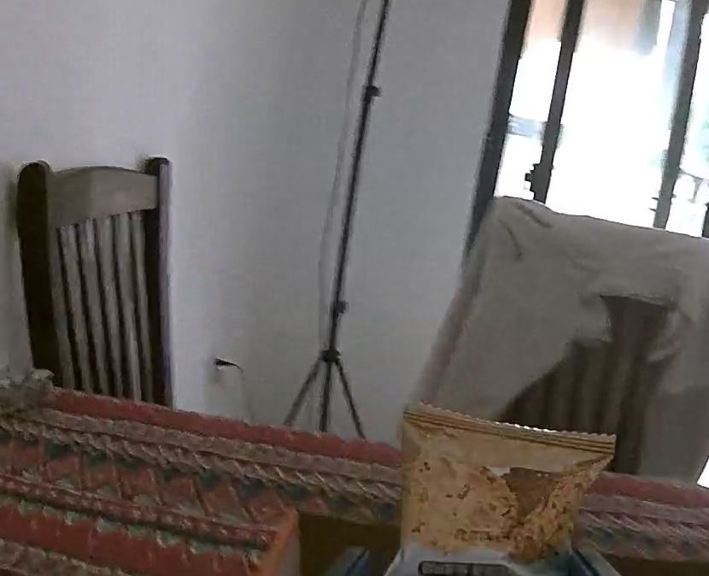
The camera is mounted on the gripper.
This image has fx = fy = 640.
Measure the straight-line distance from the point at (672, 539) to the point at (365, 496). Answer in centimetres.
Approx. 26.0 cm
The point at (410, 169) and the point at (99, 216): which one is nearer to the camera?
The point at (99, 216)
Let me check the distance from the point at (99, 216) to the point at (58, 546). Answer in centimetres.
Approx. 59.9 cm
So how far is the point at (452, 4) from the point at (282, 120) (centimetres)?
Approx. 59.0 cm
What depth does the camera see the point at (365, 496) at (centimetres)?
Approx. 49.1 cm
